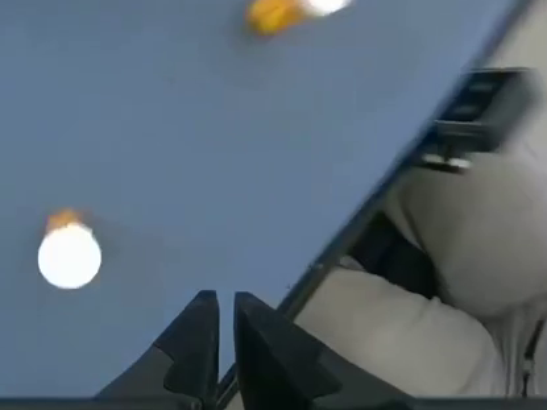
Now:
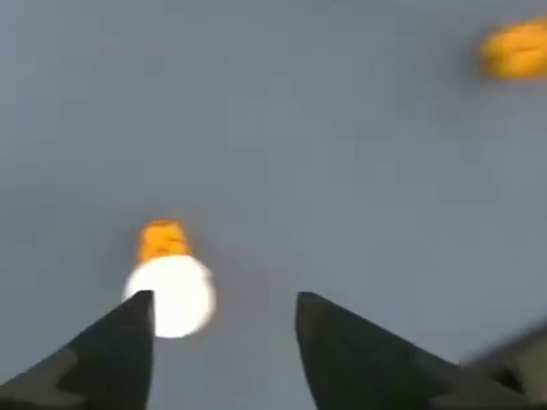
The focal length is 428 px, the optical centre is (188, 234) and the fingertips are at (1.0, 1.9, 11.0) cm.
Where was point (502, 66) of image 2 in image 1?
[263, 27]
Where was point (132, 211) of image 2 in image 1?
[29, 210]
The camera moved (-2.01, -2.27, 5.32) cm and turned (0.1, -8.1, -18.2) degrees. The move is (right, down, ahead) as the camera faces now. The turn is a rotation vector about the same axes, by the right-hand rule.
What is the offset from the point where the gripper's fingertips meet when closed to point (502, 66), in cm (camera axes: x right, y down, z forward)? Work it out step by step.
Match in image 1: (263, 27)
Lens distortion: small
With the camera's turn undone = (263, 27) rotated by (-0.1, 8.1, 18.2) degrees = (391, 63)
Parallax in x = 391 - 502 = -111 px
Pixels from centre = 391 - 188 = 203 px
Depth = (focal length × move right - pixels from centre × move ahead) / parallax = (428 × (-2.01) - 203 × 5.32) / (-111) = (-860.28 - 1079.96) / (-111) = -1940.24 / (-111) = 17.5 cm
Right of the camera ≈ 13.0 cm
Down from the camera ≈ -7.0 cm
Offset = (right, down, depth) - fingertips = (13.0, -7.0, 17.5) - (1.0, 1.9, 11.0) = (12.0, -8.9, 6.5) cm
Would the fingertips close on that exact spot? no
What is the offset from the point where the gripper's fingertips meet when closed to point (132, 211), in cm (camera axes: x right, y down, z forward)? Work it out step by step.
Match in image 1: (29, 210)
Lens distortion: small
With the camera's turn undone = (29, 210) rotated by (-0.1, 8.1, 18.2) degrees = (108, 174)
Parallax in y = 174 - 211 = -37 px
Pixels from centre = 174 - 234 = -60 px
Depth = (focal length × move down - pixels from centre × move ahead) / parallax = (428 × (-2.27) - (-60) × 5.32) / (-37) = (-971.56 - (-319.2)) / (-37) = -652.36 / (-37) = 17.6 cm
Right of the camera = (x - centre x) × depth / focal length = (132 - 188) × 17.6 / 428 = -2.3 cm
Down from the camera = (y - centre y) × depth / focal length = (211 - 234) × 17.6 / 428 = -0.9 cm
Offset = (right, down, depth) - fingertips = (-2.3, -0.9, 17.6) - (1.0, 1.9, 11.0) = (-3.3, -2.8, 6.6) cm
Would the fingertips close on that exact spot? no
